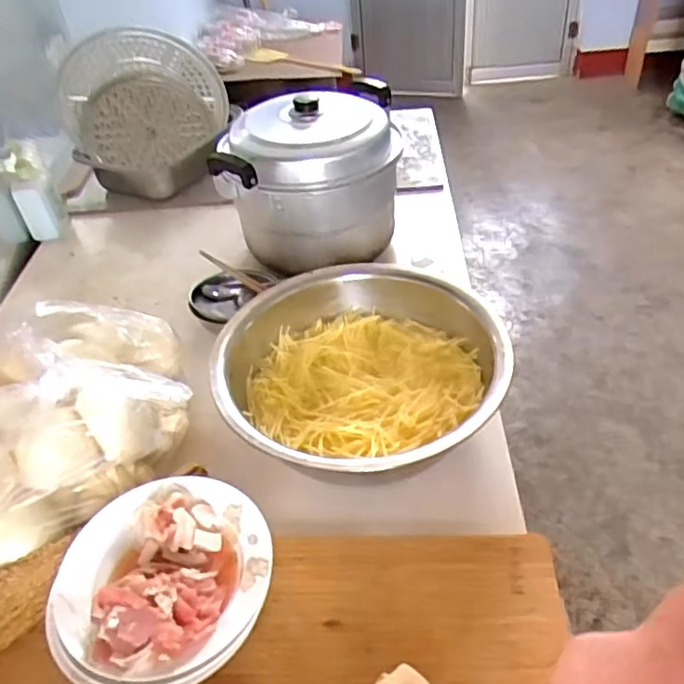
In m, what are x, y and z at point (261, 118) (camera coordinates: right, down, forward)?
(-0.133, -0.371, 1.071)

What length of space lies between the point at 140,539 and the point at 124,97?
1133mm

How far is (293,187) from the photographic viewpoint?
0.98 meters

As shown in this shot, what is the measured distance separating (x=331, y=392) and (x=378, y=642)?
1.057 feet

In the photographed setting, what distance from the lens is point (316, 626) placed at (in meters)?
0.62

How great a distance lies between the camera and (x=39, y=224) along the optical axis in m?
1.29

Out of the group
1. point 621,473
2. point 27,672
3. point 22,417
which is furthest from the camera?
point 621,473

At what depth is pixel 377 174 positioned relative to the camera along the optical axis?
99.7 centimetres

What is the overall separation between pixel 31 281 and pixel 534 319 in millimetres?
1708

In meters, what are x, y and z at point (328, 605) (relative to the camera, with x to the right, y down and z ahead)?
(-0.013, 0.266, 0.633)

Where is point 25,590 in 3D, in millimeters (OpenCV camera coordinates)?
(-312, 246, 632)

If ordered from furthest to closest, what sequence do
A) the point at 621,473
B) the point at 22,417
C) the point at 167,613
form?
the point at 621,473, the point at 22,417, the point at 167,613

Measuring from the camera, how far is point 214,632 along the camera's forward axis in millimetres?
570

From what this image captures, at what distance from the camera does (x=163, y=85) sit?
148.3cm

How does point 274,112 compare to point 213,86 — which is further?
point 213,86

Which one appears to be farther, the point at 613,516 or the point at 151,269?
the point at 613,516

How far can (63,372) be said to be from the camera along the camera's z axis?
0.68 metres

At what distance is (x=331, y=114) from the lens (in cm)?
105.9

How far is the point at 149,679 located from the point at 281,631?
12.8cm

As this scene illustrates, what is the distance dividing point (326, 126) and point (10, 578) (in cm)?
76.7

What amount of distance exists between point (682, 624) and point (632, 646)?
3.3 cm

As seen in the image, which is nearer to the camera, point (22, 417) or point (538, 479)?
point (22, 417)

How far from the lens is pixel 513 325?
7.430ft
